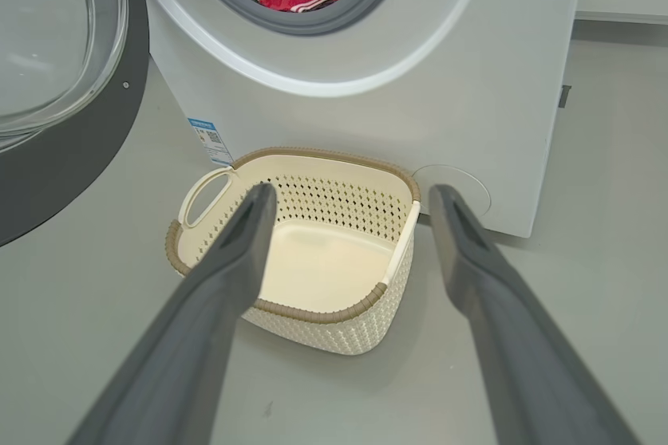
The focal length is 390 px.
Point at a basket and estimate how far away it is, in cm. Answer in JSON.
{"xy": [338, 265], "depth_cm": 54.8}
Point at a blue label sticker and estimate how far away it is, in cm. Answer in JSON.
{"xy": [203, 127], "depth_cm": 66.4}
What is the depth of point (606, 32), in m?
0.870
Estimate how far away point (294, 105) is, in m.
0.530
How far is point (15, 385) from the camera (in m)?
0.500
